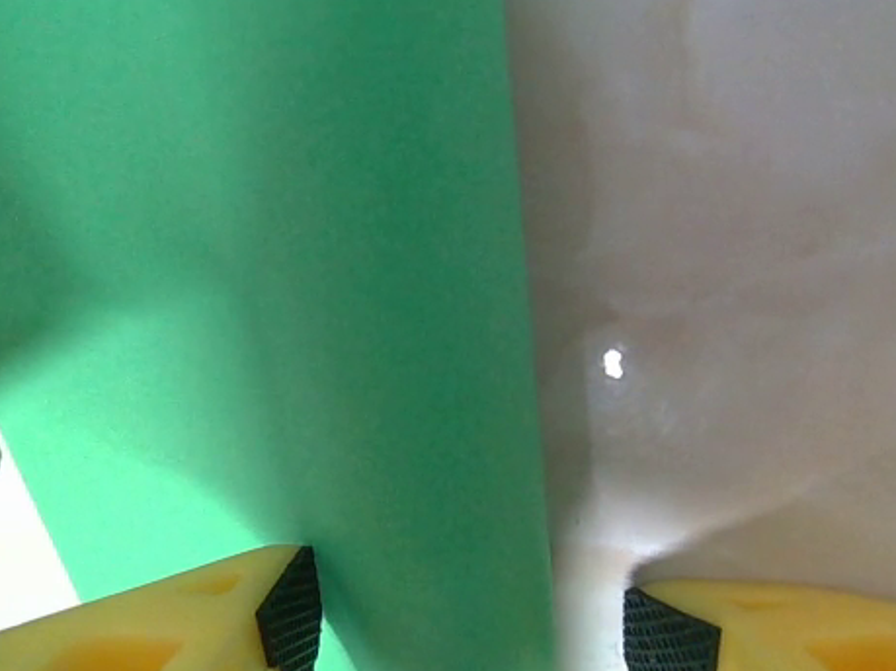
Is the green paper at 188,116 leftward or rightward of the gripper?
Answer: left
